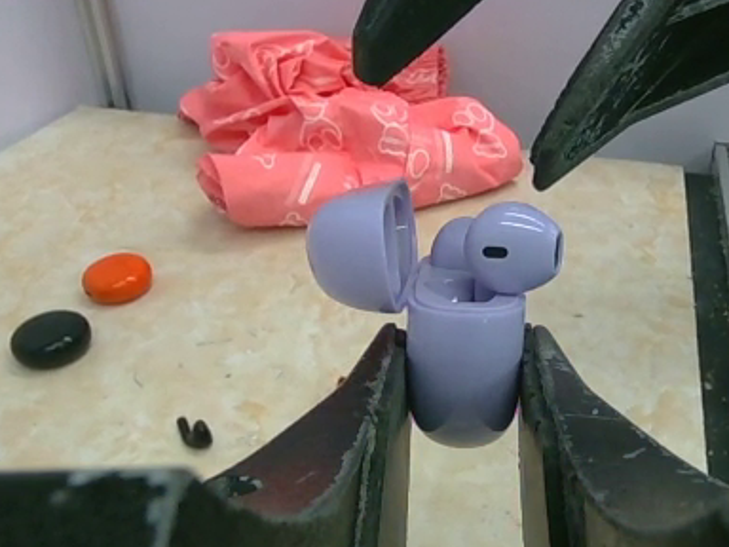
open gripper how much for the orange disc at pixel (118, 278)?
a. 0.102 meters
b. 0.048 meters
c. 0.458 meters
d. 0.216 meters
b. 0.048 meters
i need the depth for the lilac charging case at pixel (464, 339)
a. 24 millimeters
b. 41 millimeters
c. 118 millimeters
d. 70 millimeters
c. 118 millimeters
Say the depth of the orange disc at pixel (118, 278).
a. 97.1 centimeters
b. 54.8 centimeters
b. 54.8 centimeters
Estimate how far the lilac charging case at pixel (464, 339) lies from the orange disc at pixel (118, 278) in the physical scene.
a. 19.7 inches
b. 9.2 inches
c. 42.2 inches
a. 19.7 inches
